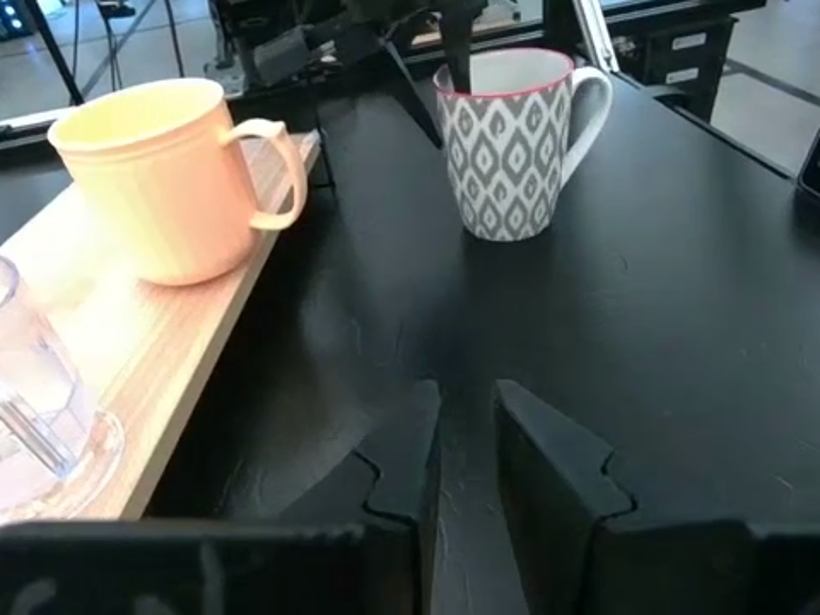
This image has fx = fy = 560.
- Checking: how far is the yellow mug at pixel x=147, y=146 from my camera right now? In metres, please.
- Approx. 0.249 metres
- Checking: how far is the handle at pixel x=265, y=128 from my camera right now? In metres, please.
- Approx. 0.269 metres
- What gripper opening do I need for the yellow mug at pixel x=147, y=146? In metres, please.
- Approx. 0.100 metres
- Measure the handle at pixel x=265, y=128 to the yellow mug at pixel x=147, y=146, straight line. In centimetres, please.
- Approx. 5.4 centimetres
